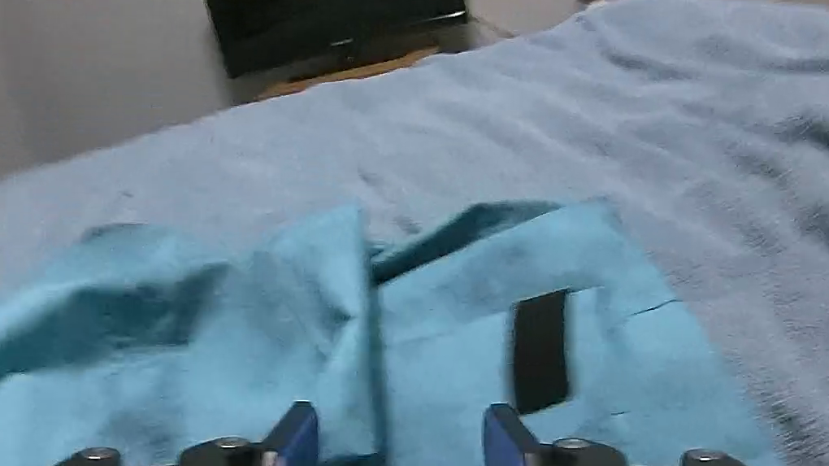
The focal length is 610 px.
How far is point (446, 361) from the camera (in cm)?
29.1
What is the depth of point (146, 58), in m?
2.00
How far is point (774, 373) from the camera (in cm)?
21.9
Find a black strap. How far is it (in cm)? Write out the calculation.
Pixel: (540, 352)
Opposite edges: (510, 352), (567, 352)
Span in pixels = 567 - 510 = 57 px
True span ≈ 2.4 cm
Depth = focal length * true span / span in pixels = 610 * 2.4 / 57 = 25.7 cm
